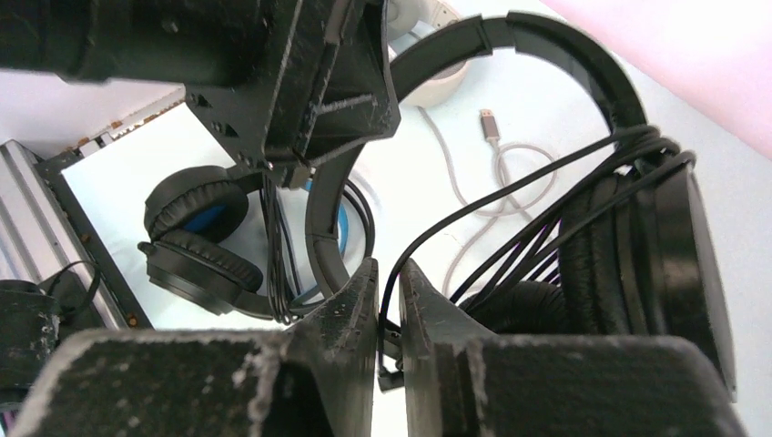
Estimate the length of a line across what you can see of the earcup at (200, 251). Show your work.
Real span ~ 9.3 cm
Endpoints: (167, 234), (261, 283)
Apparent span = sqrt((261 - 167)**2 + (283 - 234)**2) = 106 px
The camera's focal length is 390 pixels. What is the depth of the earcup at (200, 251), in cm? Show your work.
Depth = focal length * real span / apparent span = 390 * 9.3 / 106 = 34.2 cm
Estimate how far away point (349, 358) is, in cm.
6.6
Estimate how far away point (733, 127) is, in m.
0.519
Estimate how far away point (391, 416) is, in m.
0.374
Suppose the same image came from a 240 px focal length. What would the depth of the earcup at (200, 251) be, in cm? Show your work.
Depth = focal length * real span / apparent span = 240 * 9.3 / 106 = 21.1 cm
